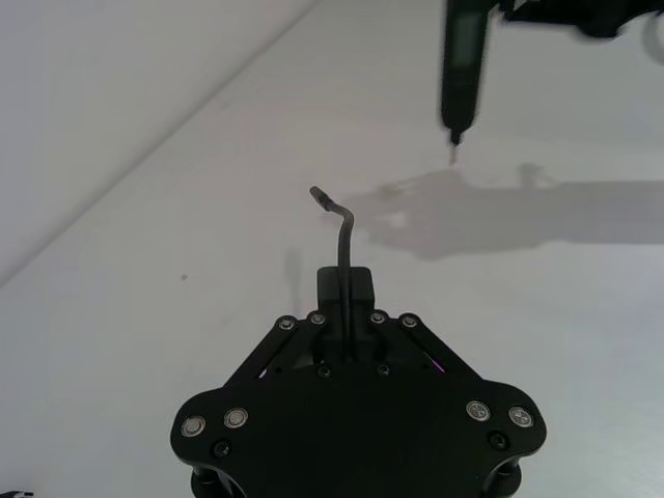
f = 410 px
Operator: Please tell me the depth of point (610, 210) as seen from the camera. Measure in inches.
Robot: 12.3 in
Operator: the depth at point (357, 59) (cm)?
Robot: 54.9 cm
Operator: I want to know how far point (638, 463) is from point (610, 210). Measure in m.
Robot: 0.183 m
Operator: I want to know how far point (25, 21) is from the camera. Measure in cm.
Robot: 36.0 cm
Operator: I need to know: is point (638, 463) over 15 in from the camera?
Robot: no
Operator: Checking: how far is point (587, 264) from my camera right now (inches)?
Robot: 11.3 in
